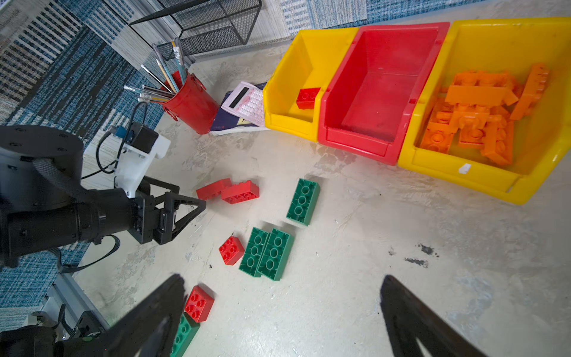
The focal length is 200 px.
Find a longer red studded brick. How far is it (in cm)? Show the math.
Location: (244, 191)
Edges: (221, 197), (258, 187)
Apparent size = √((258 − 221)² + (197 − 187)²) = 38 px
True size ≈ 7.1 cm
Distance from the camera = focal length × true size ÷ apparent size = 200 × 7.1 ÷ 38 = 37.4 cm
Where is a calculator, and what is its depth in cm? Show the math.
Location: (242, 104)
Edges: (242, 117), (256, 87)
Apparent size = √((256 − 242)² + (117 − 87)²) = 33 px
True size ≈ 7.8 cm
Distance from the camera = focal length × true size ÷ apparent size = 200 × 7.8 ÷ 33 = 47.3 cm
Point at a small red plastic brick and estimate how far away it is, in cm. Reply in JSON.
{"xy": [199, 304], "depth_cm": 32.2}
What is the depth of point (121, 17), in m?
0.592
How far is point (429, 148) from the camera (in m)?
0.270
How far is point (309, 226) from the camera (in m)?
0.314
